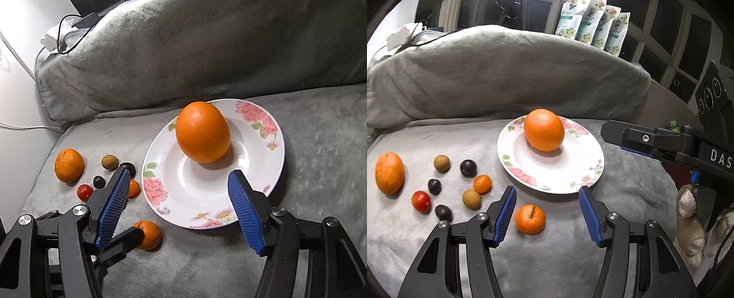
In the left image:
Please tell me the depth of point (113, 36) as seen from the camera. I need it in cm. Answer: 25.6 cm
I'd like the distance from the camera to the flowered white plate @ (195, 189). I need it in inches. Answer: 9.5 in
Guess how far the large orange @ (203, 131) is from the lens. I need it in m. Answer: 0.218 m
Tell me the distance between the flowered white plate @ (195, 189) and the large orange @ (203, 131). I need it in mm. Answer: 74 mm
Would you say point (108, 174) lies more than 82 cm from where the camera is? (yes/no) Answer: No
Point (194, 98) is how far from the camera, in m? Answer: 0.330 m
